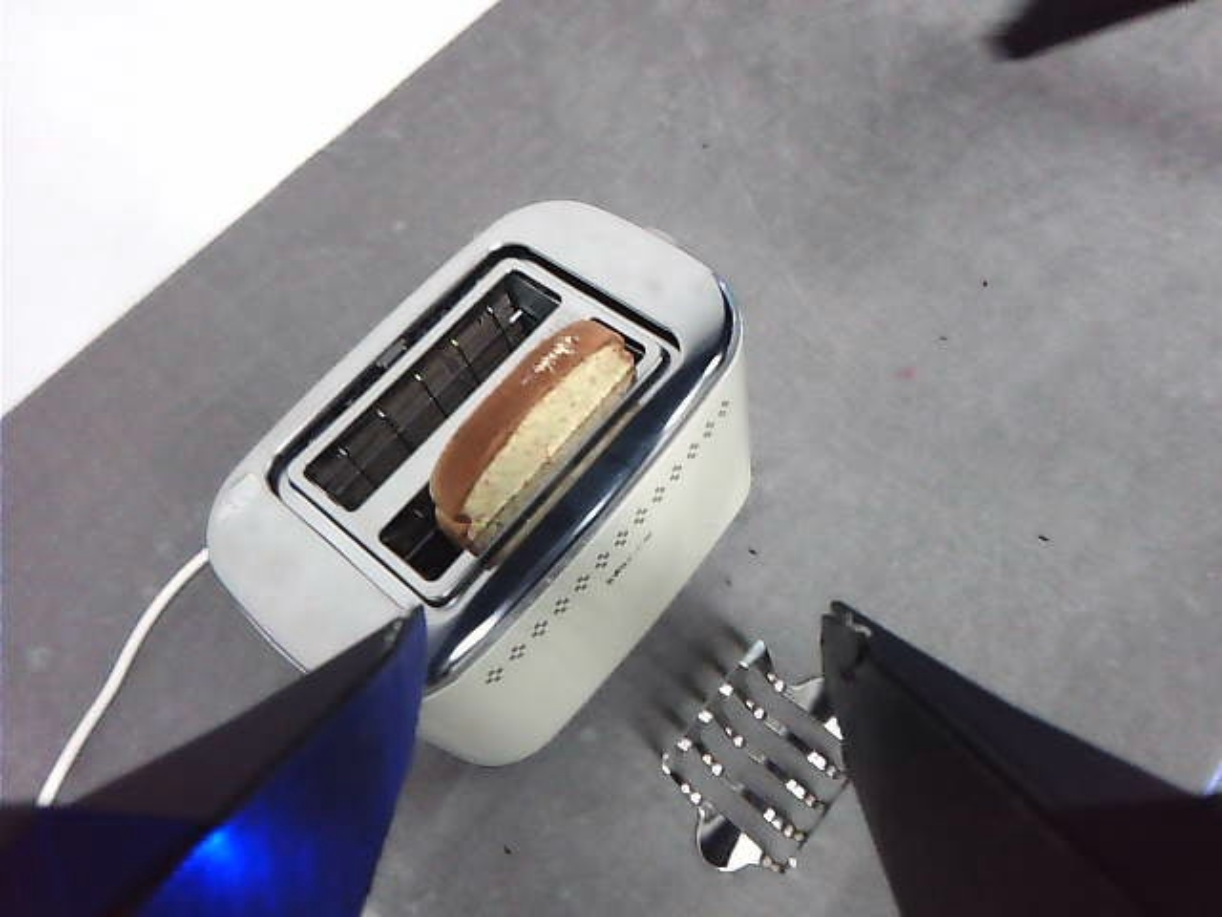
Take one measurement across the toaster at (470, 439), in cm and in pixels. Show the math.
True size: about 21.3 cm
Endpoints: (361, 342), (663, 609)
Size in pixels = sqrt((663 - 361)^2 + (609 - 342)^2) = 403 px
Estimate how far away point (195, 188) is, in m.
0.71
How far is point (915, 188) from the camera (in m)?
0.64
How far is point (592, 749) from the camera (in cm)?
48.8
